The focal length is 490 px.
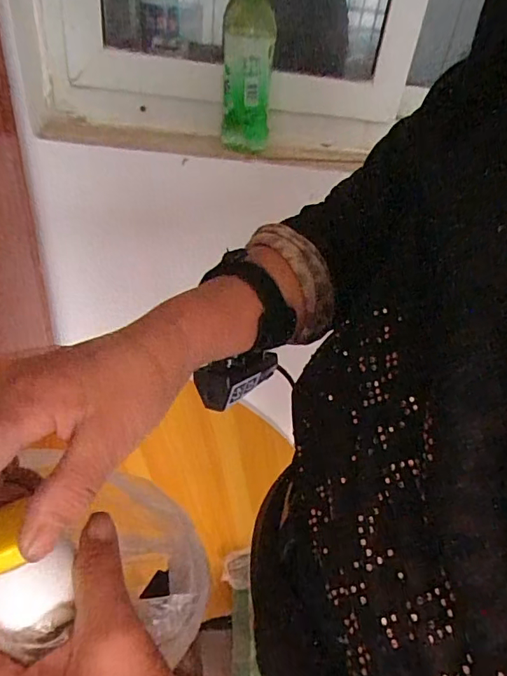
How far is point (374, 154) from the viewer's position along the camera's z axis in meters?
0.34

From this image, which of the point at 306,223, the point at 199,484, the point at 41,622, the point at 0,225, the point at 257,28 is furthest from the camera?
the point at 199,484

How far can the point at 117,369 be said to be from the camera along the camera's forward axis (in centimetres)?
24.1

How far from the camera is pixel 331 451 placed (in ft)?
1.08

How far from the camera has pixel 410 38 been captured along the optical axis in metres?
0.77

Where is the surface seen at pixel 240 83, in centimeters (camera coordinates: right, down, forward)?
(-1.9, -36.5, 70.5)

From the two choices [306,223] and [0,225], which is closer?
[306,223]

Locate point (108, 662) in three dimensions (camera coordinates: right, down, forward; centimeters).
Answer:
(-6.0, 13.4, 20.2)

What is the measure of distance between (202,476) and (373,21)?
1.04 m

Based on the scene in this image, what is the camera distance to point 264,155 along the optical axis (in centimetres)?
77.1

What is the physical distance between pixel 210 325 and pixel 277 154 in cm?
55.9

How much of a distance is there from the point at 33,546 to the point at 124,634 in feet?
0.18

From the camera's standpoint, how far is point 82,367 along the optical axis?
0.769 ft

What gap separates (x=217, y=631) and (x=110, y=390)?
1.64 metres

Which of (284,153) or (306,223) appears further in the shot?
(284,153)

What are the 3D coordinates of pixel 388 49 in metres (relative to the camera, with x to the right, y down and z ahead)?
(0.214, -0.456, 0.772)

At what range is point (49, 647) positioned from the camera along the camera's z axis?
0.694 ft

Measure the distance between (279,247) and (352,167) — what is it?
51.4 cm

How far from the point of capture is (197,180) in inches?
29.05

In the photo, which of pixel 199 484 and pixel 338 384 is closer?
pixel 338 384

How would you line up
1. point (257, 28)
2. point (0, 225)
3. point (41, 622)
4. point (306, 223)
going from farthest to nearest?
point (0, 225), point (257, 28), point (306, 223), point (41, 622)

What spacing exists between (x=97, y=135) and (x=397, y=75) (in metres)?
0.49

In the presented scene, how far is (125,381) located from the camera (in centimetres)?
24.2
